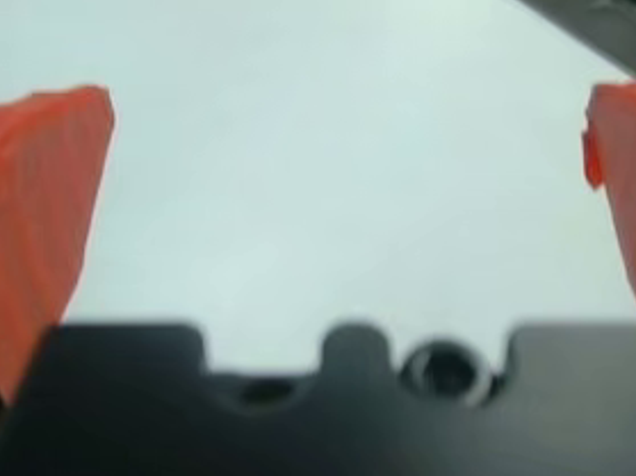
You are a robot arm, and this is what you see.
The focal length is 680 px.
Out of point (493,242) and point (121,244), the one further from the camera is point (493,242).
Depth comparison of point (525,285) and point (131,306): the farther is point (525,285).
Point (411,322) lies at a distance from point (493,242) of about 8.0 cm.
